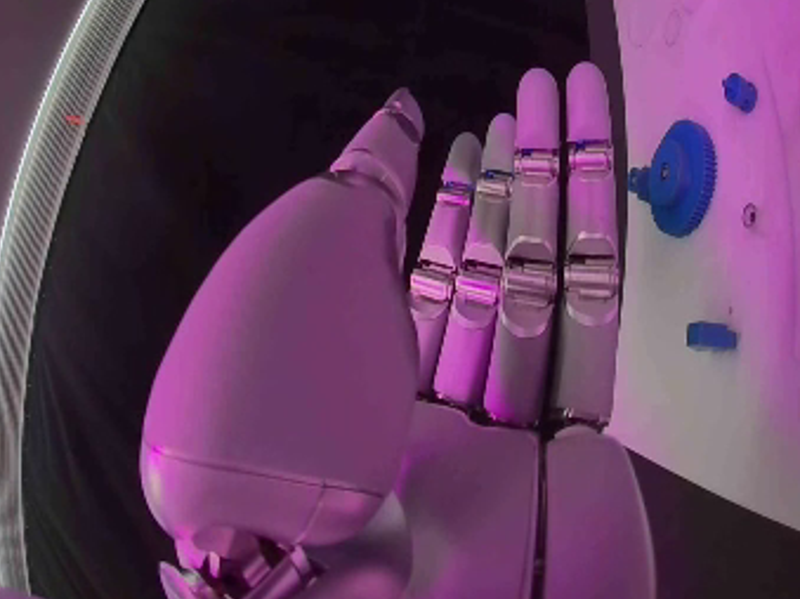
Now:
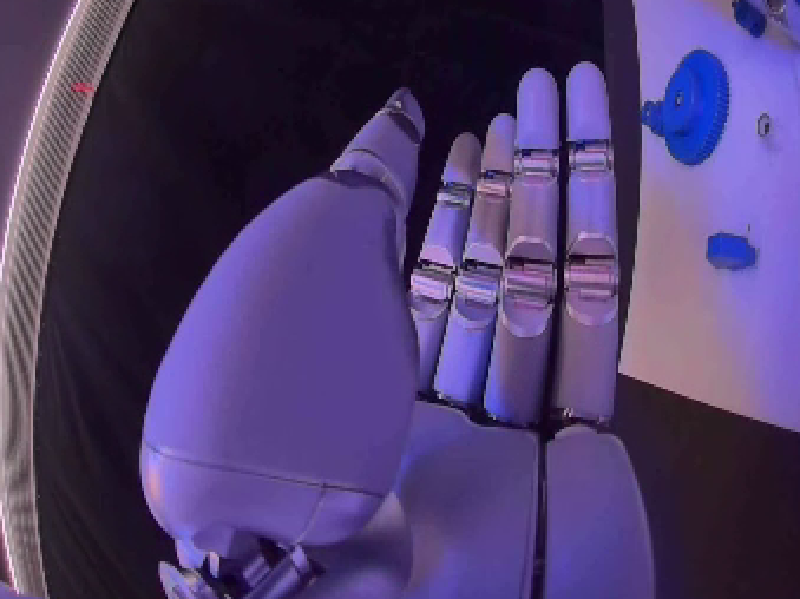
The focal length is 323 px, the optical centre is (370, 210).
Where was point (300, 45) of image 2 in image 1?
[291, 88]
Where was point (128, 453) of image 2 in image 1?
[114, 487]
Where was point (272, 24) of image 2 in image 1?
[263, 66]
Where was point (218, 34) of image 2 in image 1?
[210, 72]
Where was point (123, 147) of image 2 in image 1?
[115, 181]
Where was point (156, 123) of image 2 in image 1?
[148, 160]
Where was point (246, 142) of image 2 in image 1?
[236, 185]
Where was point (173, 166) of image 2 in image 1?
[164, 204]
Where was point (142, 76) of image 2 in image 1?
[135, 111]
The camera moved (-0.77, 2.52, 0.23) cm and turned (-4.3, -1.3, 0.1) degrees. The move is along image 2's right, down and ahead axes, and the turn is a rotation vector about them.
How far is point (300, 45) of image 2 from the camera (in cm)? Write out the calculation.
Match in image 1: (291, 88)
Lens distortion: too large to triangulate
Estimated depth ≈ 70.5 cm
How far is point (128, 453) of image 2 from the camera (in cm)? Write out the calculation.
Match in image 1: (114, 487)
Lens distortion: too large to triangulate
Estimated depth ≈ 61.9 cm
